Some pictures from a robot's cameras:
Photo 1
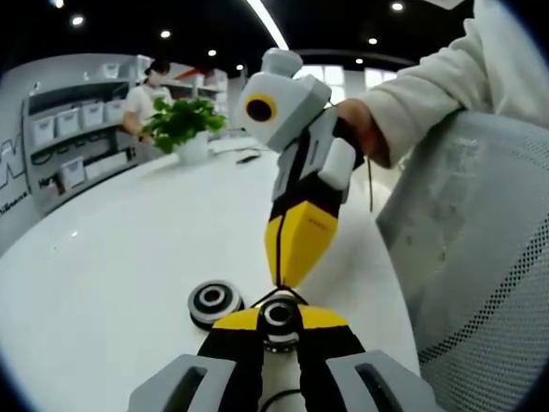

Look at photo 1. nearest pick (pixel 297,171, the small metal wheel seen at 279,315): The small metal wheel seen at 279,315.
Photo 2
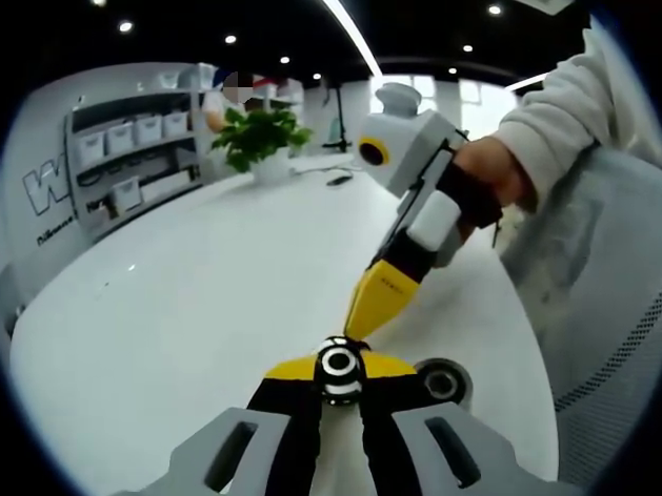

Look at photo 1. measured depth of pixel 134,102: 105.4 centimetres.
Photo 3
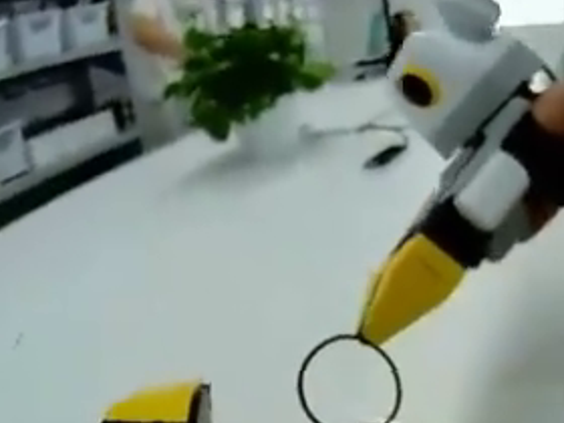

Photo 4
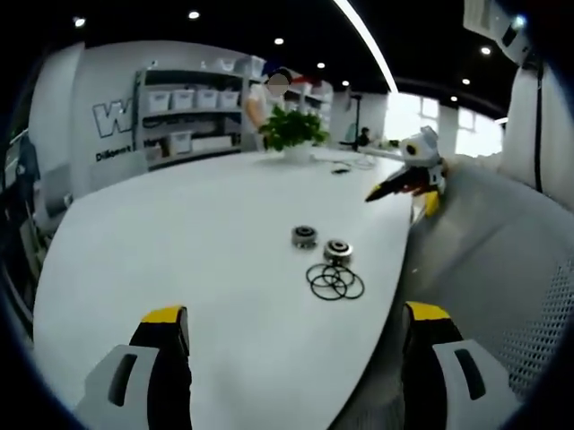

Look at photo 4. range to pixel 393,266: 25.4 centimetres.
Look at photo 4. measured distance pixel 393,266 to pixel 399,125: 507.4 centimetres.
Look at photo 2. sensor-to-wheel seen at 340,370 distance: 11.5 centimetres.
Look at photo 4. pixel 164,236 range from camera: 29.7 centimetres.
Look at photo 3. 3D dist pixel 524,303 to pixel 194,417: 30.4 centimetres.
